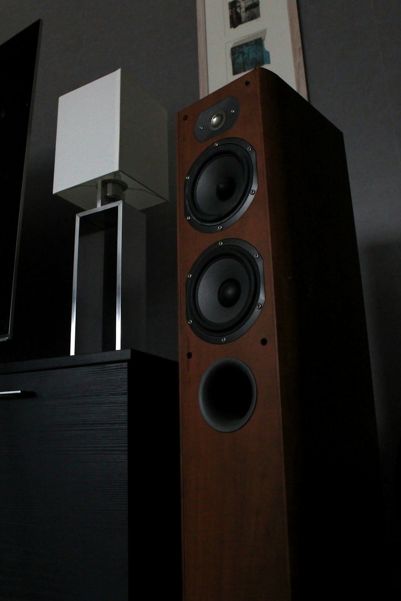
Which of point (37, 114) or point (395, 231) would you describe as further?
point (37, 114)

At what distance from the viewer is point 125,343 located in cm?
102

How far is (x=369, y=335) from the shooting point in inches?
42.9

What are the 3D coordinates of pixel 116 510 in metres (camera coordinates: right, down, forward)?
(-0.13, 0.31, 0.76)

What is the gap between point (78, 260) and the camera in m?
1.08

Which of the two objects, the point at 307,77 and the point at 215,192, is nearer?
the point at 215,192

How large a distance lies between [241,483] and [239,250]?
0.31 metres

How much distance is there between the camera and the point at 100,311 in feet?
3.62

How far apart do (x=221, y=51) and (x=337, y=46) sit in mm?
330

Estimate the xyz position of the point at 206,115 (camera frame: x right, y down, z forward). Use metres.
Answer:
(0.01, -0.30, 0.83)

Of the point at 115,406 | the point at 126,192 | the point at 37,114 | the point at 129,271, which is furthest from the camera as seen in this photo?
the point at 37,114

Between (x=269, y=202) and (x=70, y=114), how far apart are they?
723 millimetres

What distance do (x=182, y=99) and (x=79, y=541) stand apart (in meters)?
1.20

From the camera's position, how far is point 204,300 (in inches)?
29.8

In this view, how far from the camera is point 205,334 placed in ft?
2.40

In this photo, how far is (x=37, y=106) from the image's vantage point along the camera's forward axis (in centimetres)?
182

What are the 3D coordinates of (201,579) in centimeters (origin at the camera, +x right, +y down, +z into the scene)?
(0, 37, 67)

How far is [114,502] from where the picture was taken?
76cm

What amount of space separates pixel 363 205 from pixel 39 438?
842 millimetres

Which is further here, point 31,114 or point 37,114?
point 37,114

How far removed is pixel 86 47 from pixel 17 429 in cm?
141

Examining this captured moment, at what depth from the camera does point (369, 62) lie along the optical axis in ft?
4.00

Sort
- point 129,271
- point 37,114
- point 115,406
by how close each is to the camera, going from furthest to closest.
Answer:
point 37,114, point 129,271, point 115,406
